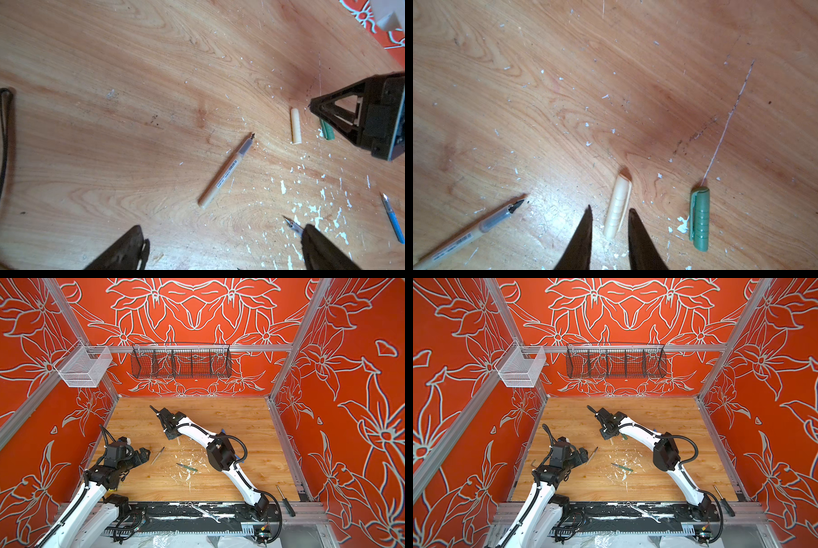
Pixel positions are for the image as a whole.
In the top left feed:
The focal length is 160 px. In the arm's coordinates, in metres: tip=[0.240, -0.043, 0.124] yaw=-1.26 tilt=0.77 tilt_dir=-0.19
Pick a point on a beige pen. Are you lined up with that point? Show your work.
Beige pen: at (225, 171)
Spot straight below the gripper: (180, 203)
Offset right in the image ~ 0.054 m
Offset up in the image ~ 0.035 m
Image right, in the arm's axes = (cos(yaw), sin(yaw)) = (cos(-1.26), sin(-1.26)) = (0.306, -0.952)
Image up, in the arm's axes = (-sin(yaw), cos(yaw)) = (0.952, 0.306)
Move = offset right * image right + offset up * image up = 0.054 * (0.306, -0.952) + 0.035 * (0.952, 0.306) = (0.050, -0.041) m
Target = tip + move = (0.240, -0.043) + (0.050, -0.041) = (0.290, -0.084) m
Length of the move = sqrt(0.050**2 + (-0.041)**2) = 0.065 m
Lined up (within 0.02 m)? 0.065 >= 0.02, so no
